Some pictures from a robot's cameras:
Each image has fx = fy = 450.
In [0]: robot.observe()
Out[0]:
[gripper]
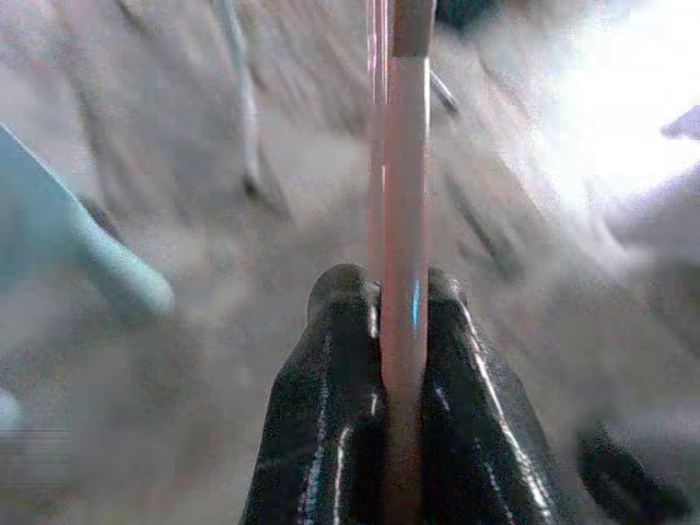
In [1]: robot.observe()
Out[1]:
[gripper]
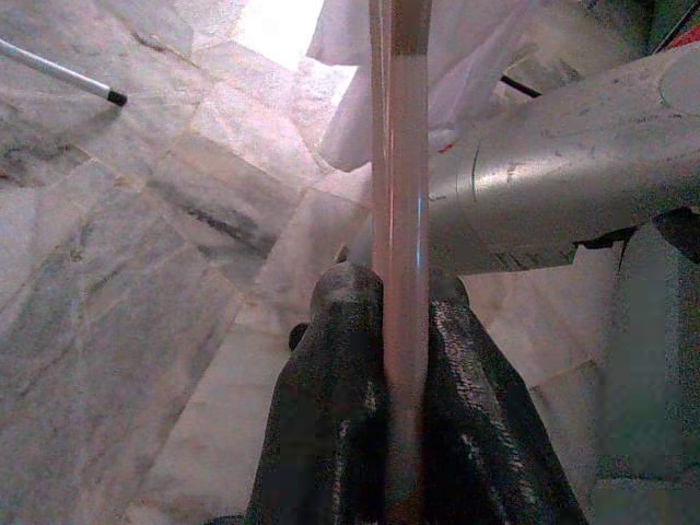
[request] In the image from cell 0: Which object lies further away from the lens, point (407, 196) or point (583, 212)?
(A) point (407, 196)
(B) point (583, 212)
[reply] B
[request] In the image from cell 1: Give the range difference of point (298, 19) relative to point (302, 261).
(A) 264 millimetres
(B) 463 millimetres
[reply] A
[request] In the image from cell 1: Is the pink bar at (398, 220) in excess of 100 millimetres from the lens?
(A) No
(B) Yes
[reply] A
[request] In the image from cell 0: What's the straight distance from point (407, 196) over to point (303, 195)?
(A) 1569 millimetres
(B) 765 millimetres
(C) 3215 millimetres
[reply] B
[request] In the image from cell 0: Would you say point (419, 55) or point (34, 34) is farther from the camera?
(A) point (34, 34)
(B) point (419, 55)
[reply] A
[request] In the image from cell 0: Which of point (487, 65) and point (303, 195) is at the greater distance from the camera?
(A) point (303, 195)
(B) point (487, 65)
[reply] B
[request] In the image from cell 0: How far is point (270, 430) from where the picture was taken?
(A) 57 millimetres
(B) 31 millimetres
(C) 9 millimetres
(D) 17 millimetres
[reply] A
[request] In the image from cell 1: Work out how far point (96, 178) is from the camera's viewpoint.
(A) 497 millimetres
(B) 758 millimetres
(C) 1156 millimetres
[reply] B
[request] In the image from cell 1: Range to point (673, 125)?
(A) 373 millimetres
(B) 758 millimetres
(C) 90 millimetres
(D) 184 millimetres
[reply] D
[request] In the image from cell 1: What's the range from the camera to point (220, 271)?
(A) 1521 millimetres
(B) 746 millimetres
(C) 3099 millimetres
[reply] B
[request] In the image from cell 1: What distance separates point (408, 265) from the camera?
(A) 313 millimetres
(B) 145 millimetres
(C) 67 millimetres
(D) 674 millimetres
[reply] C
